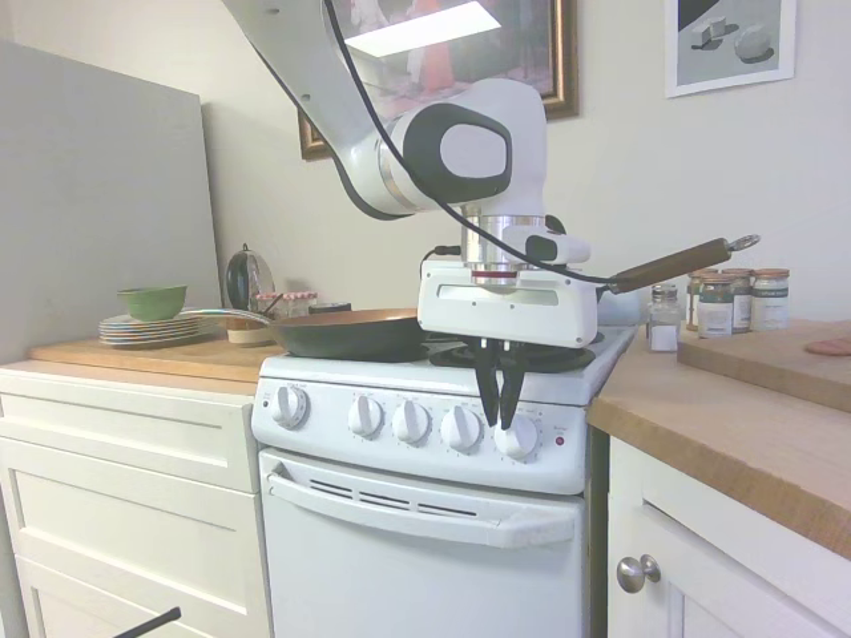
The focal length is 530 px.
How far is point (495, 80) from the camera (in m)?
0.493
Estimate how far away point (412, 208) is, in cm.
49.4
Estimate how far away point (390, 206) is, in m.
0.516
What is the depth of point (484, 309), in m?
0.548
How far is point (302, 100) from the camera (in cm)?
49.9
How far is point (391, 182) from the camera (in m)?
0.476
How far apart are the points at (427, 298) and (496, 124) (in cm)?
20.5
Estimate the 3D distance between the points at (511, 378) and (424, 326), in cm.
11.7
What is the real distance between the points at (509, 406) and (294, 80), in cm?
38.4
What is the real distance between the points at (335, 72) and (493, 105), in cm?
15.6
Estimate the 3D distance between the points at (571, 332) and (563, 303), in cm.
2.8
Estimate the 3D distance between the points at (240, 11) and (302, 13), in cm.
5.2
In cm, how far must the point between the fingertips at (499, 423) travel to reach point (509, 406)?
2.7
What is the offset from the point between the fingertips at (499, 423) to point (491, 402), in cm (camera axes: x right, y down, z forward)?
-1.0, -2.5, -0.9
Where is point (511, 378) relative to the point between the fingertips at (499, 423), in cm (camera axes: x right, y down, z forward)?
0.9, -5.2, -2.7
